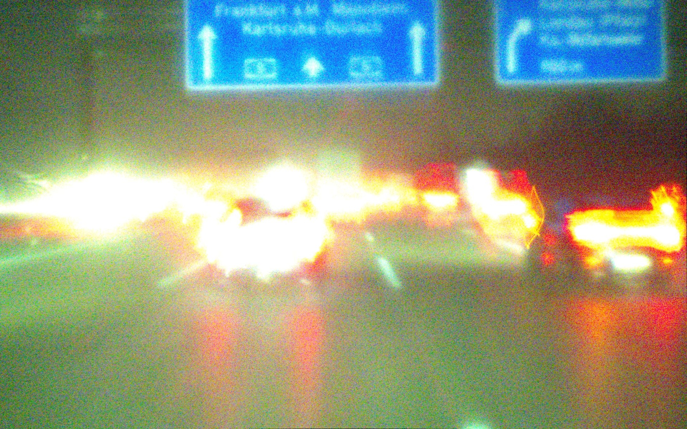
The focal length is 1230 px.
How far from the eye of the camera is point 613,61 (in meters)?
43.6

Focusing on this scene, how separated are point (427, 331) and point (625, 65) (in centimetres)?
3190

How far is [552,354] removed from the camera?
11.5m

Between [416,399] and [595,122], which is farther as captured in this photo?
[595,122]

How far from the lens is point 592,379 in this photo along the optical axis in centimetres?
1001

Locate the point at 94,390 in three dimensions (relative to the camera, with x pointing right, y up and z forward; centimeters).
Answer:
(-185, -134, 917)

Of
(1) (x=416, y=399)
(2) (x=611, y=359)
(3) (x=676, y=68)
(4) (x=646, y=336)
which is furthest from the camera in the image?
(3) (x=676, y=68)

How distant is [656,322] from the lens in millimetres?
14585

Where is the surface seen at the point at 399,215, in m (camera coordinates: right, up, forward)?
(2.08, -0.19, 44.00)

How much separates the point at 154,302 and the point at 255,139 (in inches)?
1101

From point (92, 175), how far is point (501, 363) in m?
34.8

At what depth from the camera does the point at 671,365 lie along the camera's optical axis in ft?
35.0

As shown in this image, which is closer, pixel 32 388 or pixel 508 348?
pixel 32 388

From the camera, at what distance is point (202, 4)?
43.7 meters

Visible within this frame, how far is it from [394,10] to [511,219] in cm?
851

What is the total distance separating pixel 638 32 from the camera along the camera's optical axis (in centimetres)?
4359

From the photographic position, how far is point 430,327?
14.1 meters

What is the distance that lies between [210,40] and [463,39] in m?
8.99

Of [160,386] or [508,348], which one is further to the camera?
[508,348]

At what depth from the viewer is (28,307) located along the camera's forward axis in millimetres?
16043

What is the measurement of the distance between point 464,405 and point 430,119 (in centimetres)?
3531

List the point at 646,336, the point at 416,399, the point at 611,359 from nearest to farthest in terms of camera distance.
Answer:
the point at 416,399
the point at 611,359
the point at 646,336

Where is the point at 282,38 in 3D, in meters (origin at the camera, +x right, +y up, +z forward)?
(-2.11, 6.10, 43.73)
